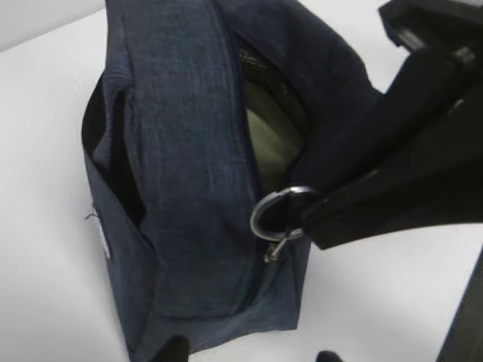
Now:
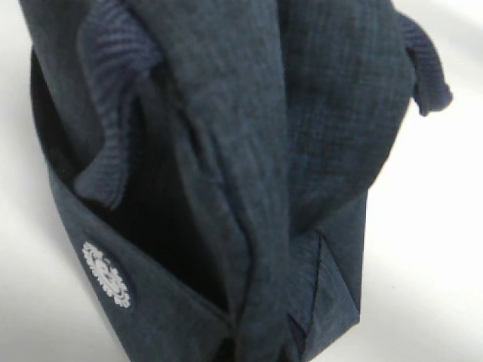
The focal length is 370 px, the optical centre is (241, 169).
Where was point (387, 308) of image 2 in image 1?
[361, 301]
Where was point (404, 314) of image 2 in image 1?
[375, 306]
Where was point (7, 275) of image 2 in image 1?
[65, 264]
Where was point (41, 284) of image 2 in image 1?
[89, 271]
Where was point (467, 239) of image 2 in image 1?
[438, 248]
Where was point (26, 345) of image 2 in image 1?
[76, 314]
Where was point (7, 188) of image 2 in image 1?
[68, 201]
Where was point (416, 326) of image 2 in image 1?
[386, 316]
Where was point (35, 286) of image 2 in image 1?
[84, 272]
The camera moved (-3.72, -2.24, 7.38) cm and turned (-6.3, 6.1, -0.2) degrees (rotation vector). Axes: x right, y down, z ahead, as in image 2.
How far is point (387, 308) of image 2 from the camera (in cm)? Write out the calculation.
Same point in image 1: (361, 301)
Lens distortion: small
Corrected for the turn = (361, 301) rotated by (6.3, -6.1, 0.2) degrees = (315, 254)
Parallax in x = 315 - 387 = -72 px
Pixels from centre = 315 - 241 = 74 px
Depth = (focal length * move right - pixels from centre * move ahead) / parallax = (370 * (-3.72) - 74 * 7.38) / (-72) = (-1376.4 - 546.12) / (-72) = -1922.52 / (-72) = 26.7 cm
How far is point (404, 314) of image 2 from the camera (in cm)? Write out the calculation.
Same point in image 1: (375, 306)
Lens distortion: small
Corrected for the turn = (375, 306) rotated by (6.3, -6.1, 0.2) degrees = (328, 258)
Parallax in x = 328 - 404 = -76 px
Pixels from centre = 328 - 241 = 87 px
Depth = (focal length * move right - pixels from centre * move ahead) / parallax = (370 * (-3.72) - 87 * 7.38) / (-76) = (-1376.4 - 642.06) / (-76) = -2018.46 / (-76) = 26.6 cm
